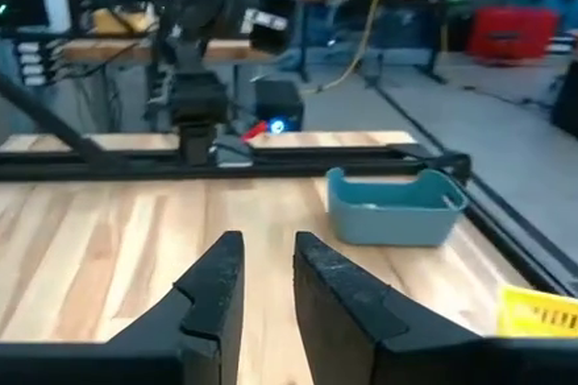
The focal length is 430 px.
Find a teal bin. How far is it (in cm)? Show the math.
Position in the image: (386, 212)
Edges: (330, 205), (464, 209)
Size in pixels = √((464 - 330)² + (209 - 205)²) = 134 px
Actual size ≈ 14.8 cm
Distance from the camera = focal length · actual size / size in pixels = 430 · 14.8 / 134 = 47.5 cm
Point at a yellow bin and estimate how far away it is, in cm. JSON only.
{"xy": [537, 315], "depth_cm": 36.7}
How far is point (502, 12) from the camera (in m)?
4.425
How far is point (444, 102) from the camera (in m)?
3.901
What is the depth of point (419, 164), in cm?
69.8
